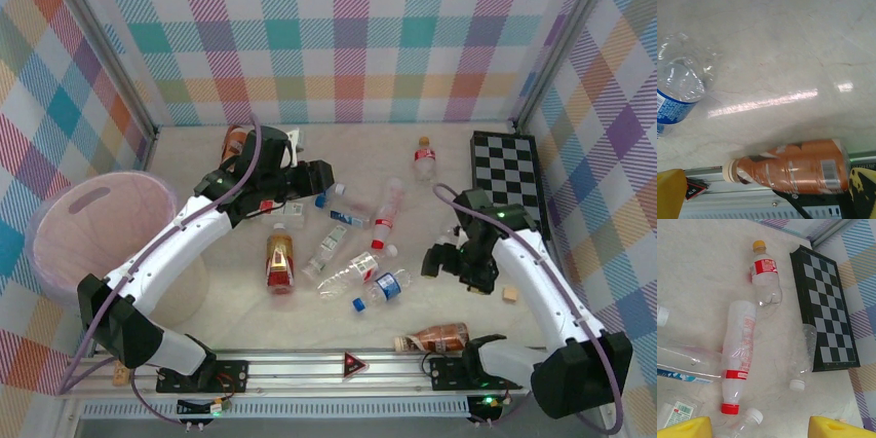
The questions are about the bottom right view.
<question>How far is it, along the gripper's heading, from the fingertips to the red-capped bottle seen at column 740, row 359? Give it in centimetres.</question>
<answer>25.4 cm.</answer>
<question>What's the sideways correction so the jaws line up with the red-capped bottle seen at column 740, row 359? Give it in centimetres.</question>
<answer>Left: 3.1 cm.</answer>
